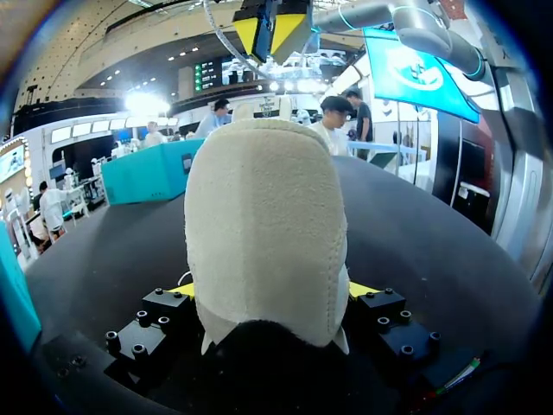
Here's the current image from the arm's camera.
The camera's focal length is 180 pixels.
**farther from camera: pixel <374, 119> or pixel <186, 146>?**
pixel <374, 119>

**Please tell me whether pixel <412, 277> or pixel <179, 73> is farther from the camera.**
pixel <179, 73>

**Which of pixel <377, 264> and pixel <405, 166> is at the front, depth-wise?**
pixel <377, 264>

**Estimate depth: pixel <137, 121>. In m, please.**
3.99

